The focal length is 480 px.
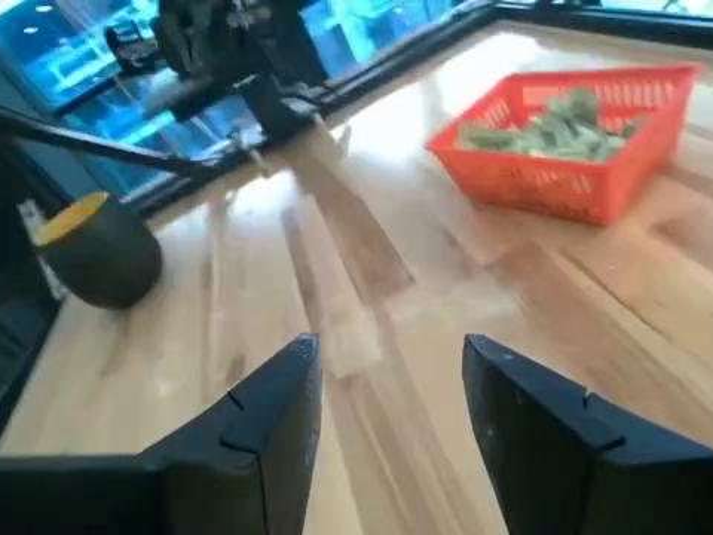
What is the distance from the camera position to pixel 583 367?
0.246 metres

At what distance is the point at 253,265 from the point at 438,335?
0.779ft

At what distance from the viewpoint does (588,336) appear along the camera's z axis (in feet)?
0.845

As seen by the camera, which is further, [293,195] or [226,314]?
[293,195]

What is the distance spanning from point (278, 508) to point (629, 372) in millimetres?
218

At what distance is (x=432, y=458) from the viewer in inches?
9.61

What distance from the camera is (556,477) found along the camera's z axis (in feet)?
0.222

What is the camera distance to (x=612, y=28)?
51.9 centimetres

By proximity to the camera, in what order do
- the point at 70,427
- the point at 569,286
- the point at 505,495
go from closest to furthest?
the point at 505,495, the point at 569,286, the point at 70,427

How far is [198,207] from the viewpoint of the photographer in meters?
0.679

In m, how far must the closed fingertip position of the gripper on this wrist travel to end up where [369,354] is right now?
0.212

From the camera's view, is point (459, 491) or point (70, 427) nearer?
point (459, 491)

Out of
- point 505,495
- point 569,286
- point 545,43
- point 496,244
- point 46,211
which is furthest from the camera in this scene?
point 46,211

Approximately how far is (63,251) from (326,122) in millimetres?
399

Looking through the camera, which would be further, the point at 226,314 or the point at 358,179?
the point at 358,179

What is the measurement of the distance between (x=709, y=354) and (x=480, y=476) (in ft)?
0.394

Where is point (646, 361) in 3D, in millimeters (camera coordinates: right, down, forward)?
(140, 46, 234)

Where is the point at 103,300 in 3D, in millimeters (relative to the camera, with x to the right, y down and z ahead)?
(-265, 35, 499)

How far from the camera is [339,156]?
59.3 centimetres

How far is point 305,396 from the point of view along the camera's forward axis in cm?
8.3

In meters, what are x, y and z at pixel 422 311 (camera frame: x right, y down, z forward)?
(0.044, 0.030, 0.327)

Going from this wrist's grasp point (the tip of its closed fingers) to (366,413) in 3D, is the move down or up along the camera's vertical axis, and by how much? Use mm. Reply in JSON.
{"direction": "down", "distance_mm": 67}

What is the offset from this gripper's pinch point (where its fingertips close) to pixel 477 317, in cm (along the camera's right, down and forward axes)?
(6.6, 1.2, 19.3)

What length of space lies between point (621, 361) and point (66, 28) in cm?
278.2

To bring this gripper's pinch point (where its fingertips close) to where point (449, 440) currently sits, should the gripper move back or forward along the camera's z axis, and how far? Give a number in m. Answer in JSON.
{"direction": "forward", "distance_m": 0.139}

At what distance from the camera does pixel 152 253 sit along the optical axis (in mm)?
520

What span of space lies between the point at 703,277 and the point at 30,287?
0.844 meters
